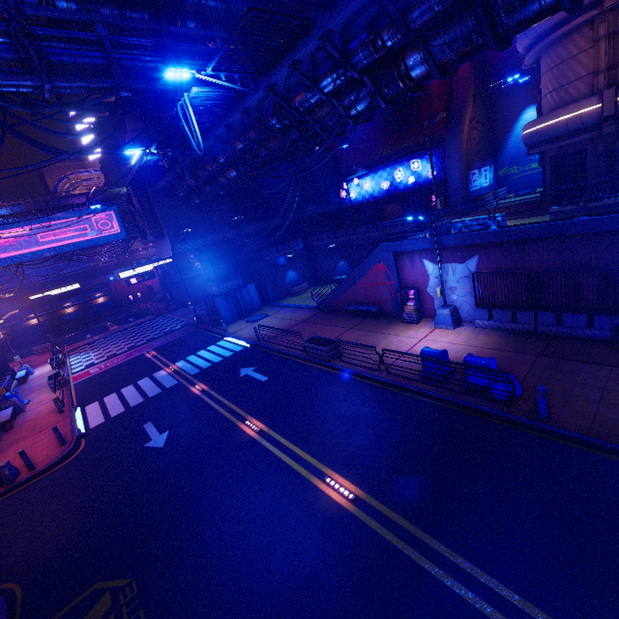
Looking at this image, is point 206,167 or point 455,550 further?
point 206,167

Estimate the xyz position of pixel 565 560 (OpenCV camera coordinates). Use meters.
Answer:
(5.02, 4.93, 6.07)

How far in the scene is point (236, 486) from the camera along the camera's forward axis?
10.1 meters

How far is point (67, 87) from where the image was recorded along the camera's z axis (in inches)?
462

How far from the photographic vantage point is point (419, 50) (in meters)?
9.09

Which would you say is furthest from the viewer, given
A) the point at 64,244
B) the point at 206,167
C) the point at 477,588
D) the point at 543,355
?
the point at 64,244

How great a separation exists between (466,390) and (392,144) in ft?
86.2

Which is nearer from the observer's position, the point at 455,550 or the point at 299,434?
the point at 455,550

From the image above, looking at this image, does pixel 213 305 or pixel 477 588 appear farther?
pixel 213 305

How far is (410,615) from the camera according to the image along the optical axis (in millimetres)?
5902

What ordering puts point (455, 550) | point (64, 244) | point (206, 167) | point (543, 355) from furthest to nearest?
1. point (64, 244)
2. point (206, 167)
3. point (543, 355)
4. point (455, 550)

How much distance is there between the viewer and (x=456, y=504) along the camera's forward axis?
766cm

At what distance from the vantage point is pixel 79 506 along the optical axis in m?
11.1

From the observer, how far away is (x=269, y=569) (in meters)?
7.38

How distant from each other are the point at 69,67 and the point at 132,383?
684 inches

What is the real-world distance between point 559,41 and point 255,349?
22.8m

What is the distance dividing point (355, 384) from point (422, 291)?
7.34 meters

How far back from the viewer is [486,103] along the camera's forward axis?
89.4 ft

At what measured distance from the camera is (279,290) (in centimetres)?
3150

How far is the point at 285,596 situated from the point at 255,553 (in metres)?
1.36

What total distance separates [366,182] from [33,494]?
33495mm

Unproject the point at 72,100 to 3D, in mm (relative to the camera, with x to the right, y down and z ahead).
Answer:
(-42195, -37211, 55000)

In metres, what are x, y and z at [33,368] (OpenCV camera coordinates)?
(-28.48, 6.13, 31.92)
